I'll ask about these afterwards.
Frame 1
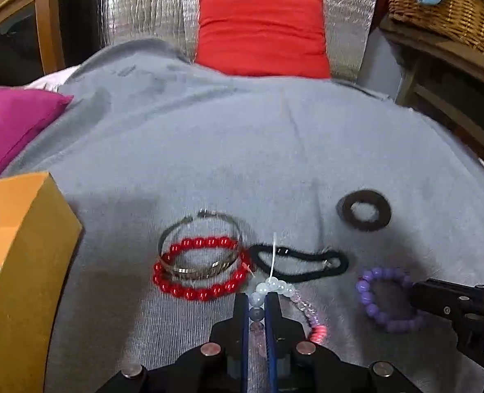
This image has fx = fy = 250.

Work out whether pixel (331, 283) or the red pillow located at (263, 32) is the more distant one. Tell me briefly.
Looks like the red pillow located at (263, 32).

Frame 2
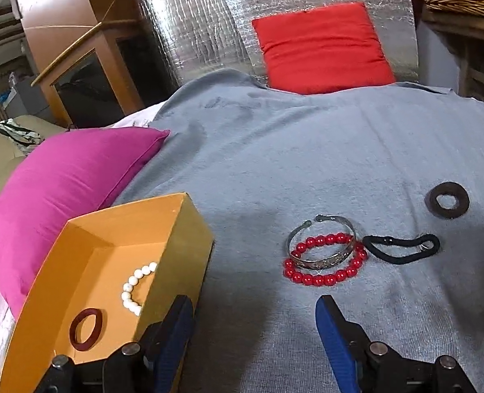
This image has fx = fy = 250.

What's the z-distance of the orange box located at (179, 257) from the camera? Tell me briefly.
185 millimetres from the camera.

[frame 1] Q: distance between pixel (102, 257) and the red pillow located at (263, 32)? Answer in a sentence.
The distance is about 739 millimetres.

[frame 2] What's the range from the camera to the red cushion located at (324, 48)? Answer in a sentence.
Its depth is about 665 millimetres.

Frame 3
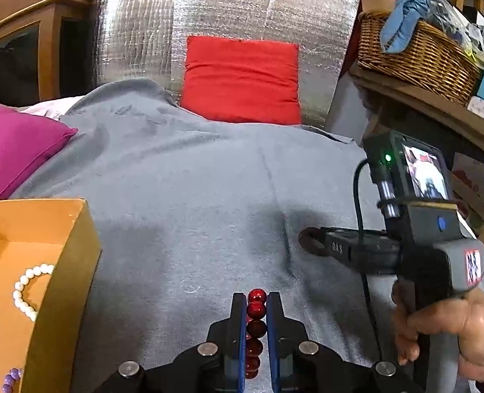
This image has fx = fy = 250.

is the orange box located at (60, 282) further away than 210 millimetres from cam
No

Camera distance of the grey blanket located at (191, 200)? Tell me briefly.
Estimated at 322 millimetres.

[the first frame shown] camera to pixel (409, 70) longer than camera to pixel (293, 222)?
Yes

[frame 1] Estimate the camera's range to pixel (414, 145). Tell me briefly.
342 millimetres or so.

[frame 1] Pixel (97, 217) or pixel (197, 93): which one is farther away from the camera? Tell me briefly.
Pixel (197, 93), by depth.

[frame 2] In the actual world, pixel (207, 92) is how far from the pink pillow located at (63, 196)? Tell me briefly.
Best guess: 417 millimetres.

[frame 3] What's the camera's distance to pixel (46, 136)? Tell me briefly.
Estimated at 321 millimetres.

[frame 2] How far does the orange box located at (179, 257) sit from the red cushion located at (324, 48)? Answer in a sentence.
It's about 769 millimetres.

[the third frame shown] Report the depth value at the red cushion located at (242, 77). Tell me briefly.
779 millimetres.

